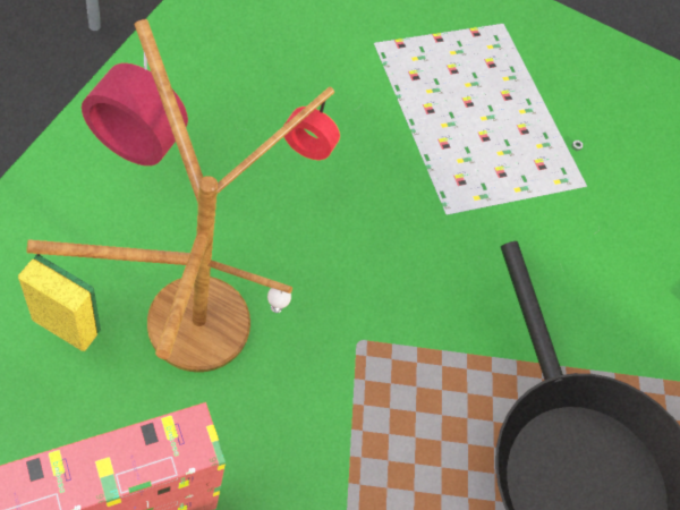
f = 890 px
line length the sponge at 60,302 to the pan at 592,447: 25 inches
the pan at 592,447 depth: 41 inches
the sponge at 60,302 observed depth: 32 inches
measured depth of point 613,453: 41 inches
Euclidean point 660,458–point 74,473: 27 inches
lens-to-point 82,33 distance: 82 inches
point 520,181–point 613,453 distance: 15 inches
